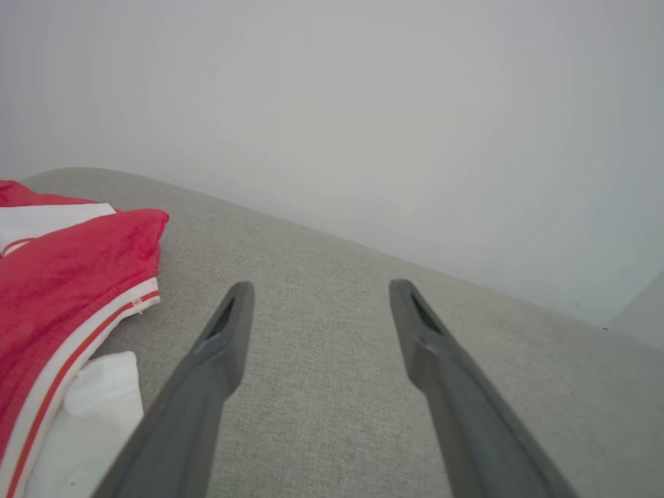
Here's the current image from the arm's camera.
What's the distance between point (402, 264) and point (620, 438) in cm?
=> 26.9 cm
Depth reading at point (138, 272) in cm?
=> 23.1 cm
Let me check the distance from point (14, 328) to point (490, 283). In cm, please.
=> 70.9 cm
Looking at this photo, what's the depth of point (496, 261) in cm?
=> 66.6 cm
Depth-wise, point (490, 283) or point (14, 328): which comes first?
=> point (14, 328)
